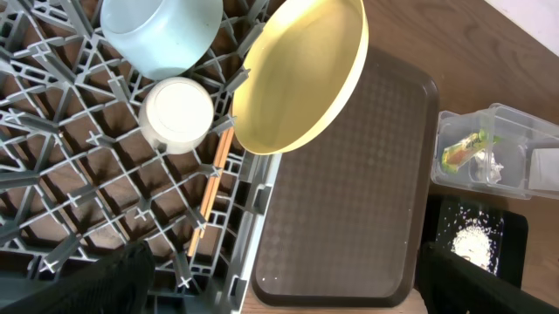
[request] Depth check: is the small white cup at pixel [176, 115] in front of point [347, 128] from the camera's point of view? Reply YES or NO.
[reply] YES.
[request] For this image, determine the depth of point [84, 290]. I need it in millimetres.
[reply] 64
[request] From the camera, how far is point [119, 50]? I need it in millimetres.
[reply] 255
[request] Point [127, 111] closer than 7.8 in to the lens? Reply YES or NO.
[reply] NO.
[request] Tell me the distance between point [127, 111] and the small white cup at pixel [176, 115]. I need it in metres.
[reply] 0.11
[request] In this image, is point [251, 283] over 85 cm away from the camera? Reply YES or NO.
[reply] NO.
